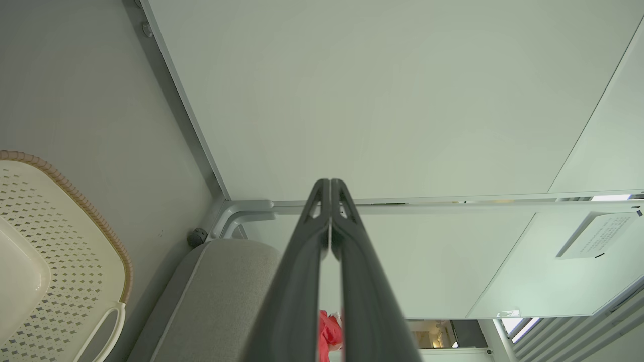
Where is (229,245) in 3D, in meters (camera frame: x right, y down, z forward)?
(-0.265, 0.204, 0.710)

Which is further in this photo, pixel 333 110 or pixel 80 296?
pixel 333 110

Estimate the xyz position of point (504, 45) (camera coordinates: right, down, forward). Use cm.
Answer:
(41.9, -29.6, 54.9)

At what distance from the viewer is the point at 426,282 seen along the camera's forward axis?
3.943 feet

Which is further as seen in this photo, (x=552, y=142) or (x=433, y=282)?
(x=433, y=282)

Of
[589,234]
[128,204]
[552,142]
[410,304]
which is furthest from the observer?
[410,304]

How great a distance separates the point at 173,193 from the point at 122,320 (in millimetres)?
420

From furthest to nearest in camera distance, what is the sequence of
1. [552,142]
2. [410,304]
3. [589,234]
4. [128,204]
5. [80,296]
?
1. [410,304]
2. [589,234]
3. [552,142]
4. [128,204]
5. [80,296]

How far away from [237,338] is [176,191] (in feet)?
1.49

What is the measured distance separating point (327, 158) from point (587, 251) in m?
1.19

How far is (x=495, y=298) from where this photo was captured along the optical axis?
1274mm

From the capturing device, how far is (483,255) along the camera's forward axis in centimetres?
104.5

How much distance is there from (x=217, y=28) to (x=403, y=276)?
47.69 inches

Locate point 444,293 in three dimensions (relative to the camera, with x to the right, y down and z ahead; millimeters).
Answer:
(636, 621, 1267)

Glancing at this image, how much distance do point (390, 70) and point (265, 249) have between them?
58.7cm

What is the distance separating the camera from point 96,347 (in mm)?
464

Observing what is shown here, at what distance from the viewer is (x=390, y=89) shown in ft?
2.09

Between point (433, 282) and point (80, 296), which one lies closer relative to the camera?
point (80, 296)

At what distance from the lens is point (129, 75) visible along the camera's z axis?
1.897 feet

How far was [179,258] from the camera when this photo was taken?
74.8 cm

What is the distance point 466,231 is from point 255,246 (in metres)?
0.79

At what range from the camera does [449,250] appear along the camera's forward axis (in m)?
1.04

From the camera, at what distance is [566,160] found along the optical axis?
0.73 m
